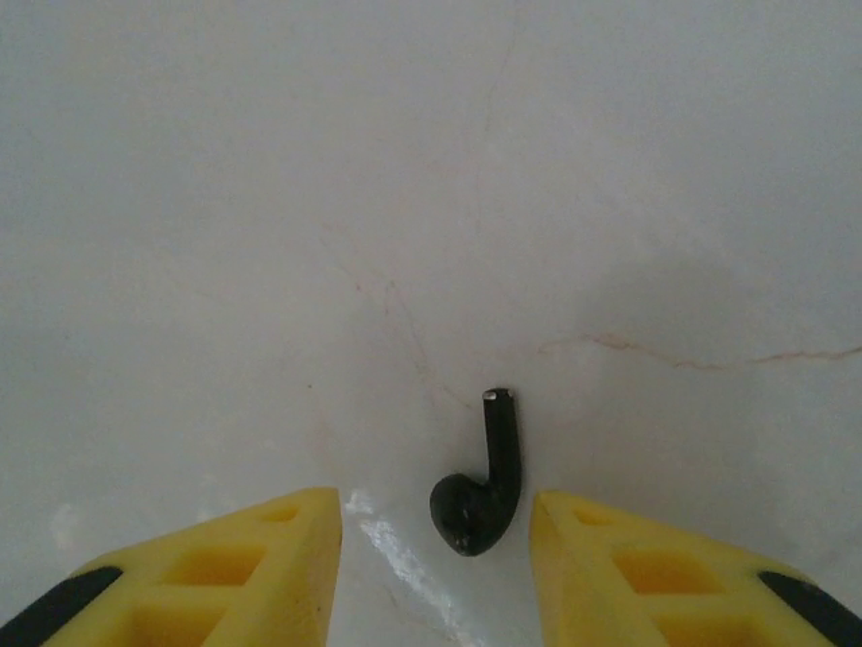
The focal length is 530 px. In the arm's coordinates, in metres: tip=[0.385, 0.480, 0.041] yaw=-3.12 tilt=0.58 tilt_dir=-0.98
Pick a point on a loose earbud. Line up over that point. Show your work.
Loose earbud: at (474, 503)
Where the gripper would land: (452, 497)
Gap right in the image: about 0.004 m
Gap up in the image: about -0.001 m
Image right, in the arm's axes = (cos(yaw), sin(yaw)) = (cos(-3.12), sin(-3.12)) = (-1.000, -0.022)
Image up, in the arm's axes = (-sin(yaw), cos(yaw)) = (0.022, -1.000)
Move = gap right * image right + gap up * image up = 0.004 * (-1.000, -0.022) + (-0.001) * (0.022, -1.000) = (-0.004, 0.001) m
New position = tip + move = (0.385, 0.480) + (-0.004, 0.001) = (0.381, 0.481) m
Distance to move = sqrt((-0.004)^2 + 0.001^2) = 0.004 m
Already lined up (within 0.02 m)? 0.004 < 0.02, so yes
